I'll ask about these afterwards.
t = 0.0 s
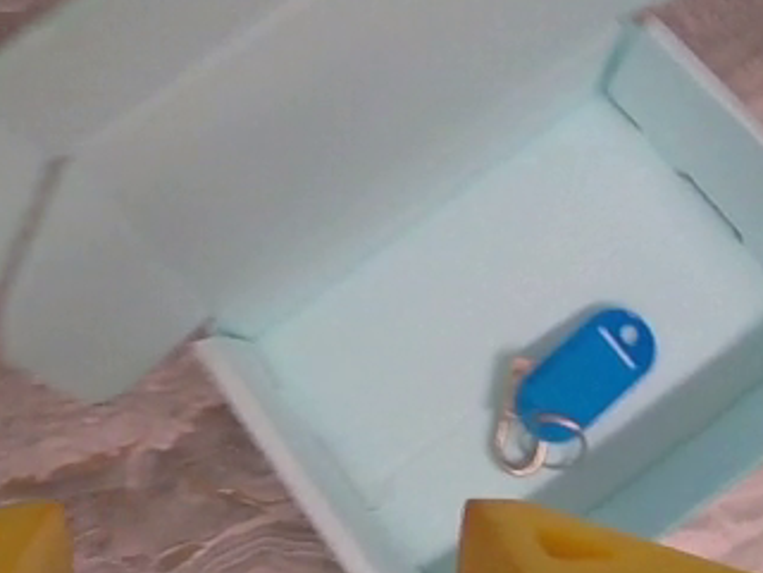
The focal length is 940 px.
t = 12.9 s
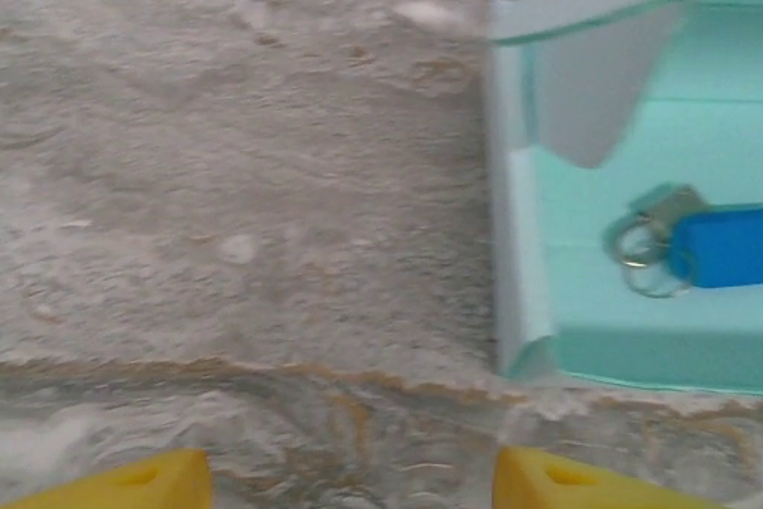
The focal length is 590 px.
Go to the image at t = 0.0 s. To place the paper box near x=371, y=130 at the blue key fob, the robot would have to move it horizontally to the right in the image.
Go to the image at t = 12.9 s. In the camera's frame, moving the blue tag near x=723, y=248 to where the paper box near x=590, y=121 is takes 2.5 in to the left, 0.9 in up and 2.3 in back.
